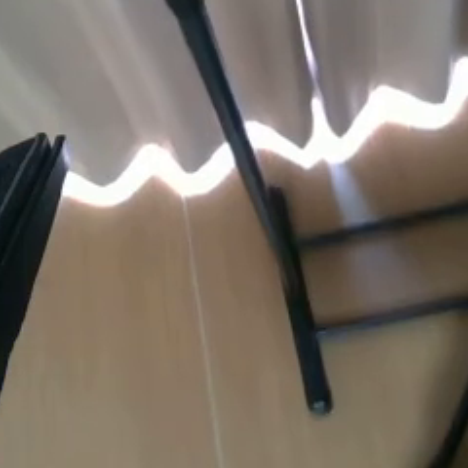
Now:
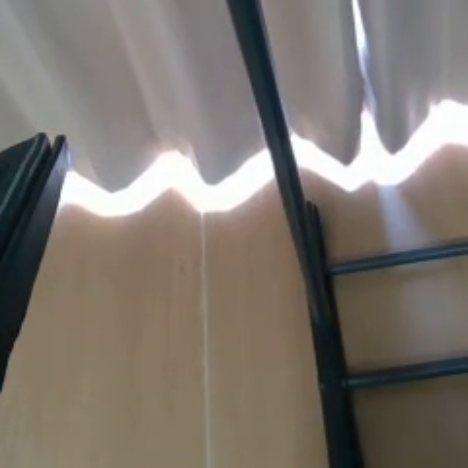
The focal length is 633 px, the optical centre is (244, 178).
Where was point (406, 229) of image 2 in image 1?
[354, 198]
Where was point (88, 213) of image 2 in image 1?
[83, 205]
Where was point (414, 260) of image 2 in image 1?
[364, 228]
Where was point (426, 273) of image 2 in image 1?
[372, 239]
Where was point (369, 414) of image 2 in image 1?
[334, 357]
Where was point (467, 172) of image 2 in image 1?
[401, 147]
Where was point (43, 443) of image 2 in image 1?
[76, 400]
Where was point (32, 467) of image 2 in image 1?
[70, 419]
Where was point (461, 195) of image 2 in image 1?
[398, 170]
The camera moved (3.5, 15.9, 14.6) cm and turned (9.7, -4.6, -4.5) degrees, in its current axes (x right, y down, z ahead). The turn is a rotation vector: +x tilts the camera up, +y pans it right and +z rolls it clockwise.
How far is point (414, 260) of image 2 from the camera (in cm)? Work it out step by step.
Same point in image 1: (364, 228)
Lens distortion: small
Without the rotation = (364, 228) rotated by (-9.7, 4.6, 4.5) degrees = (413, 352)
Parallax in y = 352 - 260 = 92 px
Pixels from centre = 352 - 178 = 174 px
Depth = (focal length × move down - pixels from centre × move ahead) / parallax = (633 × 15.9 - 174 × 14.6) / 92 = (10064.7 - 2540.4) / 92 = 7524.3 / 92 = 81.8 cm
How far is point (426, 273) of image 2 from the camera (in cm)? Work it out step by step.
Same point in image 1: (372, 239)
Lens distortion: small
Without the rotation = (372, 239) rotated by (-9.7, 4.6, 4.5) degrees = (421, 365)
Parallax in y = 365 - 273 = 92 px
Pixels from centre = 365 - 178 = 187 px
Depth = (focal length × move down - pixels from centre × move ahead) / parallax = (633 × 15.9 - 187 × 14.6) / 92 = (10064.7 - 2730.2) / 92 = 7334.5 / 92 = 79.7 cm
